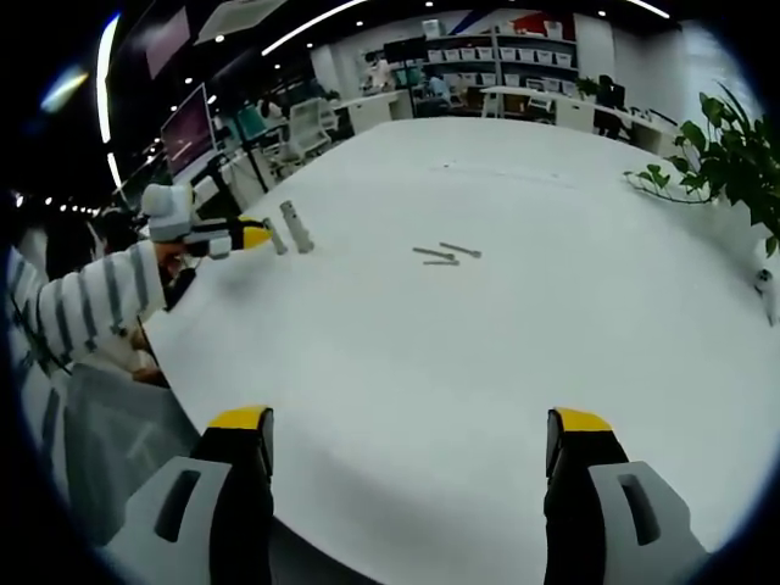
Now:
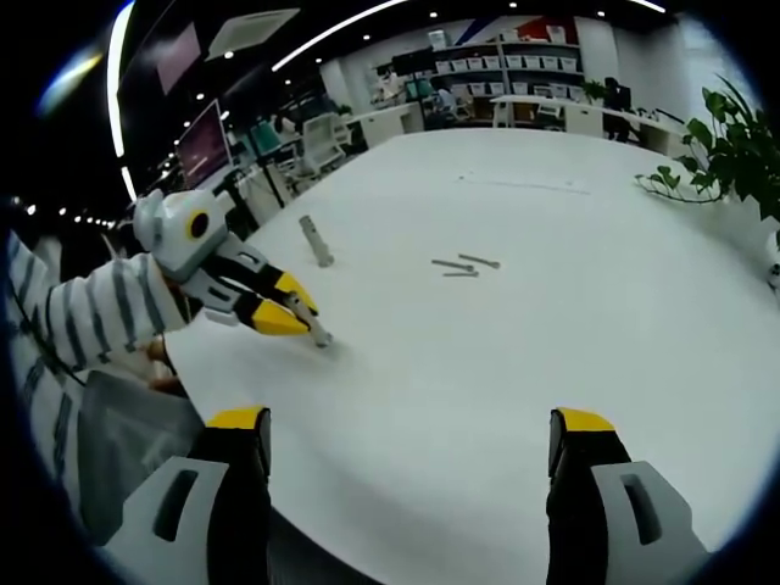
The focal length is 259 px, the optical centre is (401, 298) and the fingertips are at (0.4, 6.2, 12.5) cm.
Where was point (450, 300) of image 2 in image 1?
[431, 289]
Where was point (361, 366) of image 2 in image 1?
[344, 356]
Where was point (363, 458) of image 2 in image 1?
[351, 450]
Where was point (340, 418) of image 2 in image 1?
[326, 409]
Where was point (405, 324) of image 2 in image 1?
[385, 313]
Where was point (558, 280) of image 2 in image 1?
[541, 273]
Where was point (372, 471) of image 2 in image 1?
[360, 462]
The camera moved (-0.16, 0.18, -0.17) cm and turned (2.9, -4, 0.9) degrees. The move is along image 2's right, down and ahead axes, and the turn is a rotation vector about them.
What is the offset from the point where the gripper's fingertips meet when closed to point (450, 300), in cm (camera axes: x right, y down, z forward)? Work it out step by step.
Match in image 1: (431, 289)
Lens distortion: small
Without the rotation = (431, 289) rotated by (-2.9, 4, -0.9) degrees = (449, 301)
Shift in x = 449 − 450 = -1 px, too small to triangulate
Estimated depth ≈ 26.3 cm
Right of the camera = (x − centre x) × depth ÷ focal length = (450 − 401) × 26.3 ÷ 259 = 5.0 cm
Down from the camera = (y − centre y) × depth ÷ focal length = (300 − 298) × 26.3 ÷ 259 = 0.2 cm
Offset = (right, down, depth) − fingertips = (5.0, 0.2, 26.3) − (0.4, 6.2, 12.5) = (4.6, -6.0, 13.8) cm
Between the fingers? no
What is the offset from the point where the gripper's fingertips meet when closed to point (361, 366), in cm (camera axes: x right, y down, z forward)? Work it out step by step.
Match in image 1: (344, 356)
Lens distortion: small
Without the rotation = (344, 356) rotated by (-2.9, 4, -0.9) degrees = (363, 370)
Shift in y = 370 − 366 = 4 px, too small to triangulate
Estimated depth ≈ 23.4 cm
Right of the camera ≈ -3.8 cm
Down from the camera ≈ 6.3 cm
Offset = (right, down, depth) − fingertips = (-3.8, 6.3, 23.4) − (0.4, 6.2, 12.5) = (-4.2, 0.1, 10.9) cm
Between the fingers? no
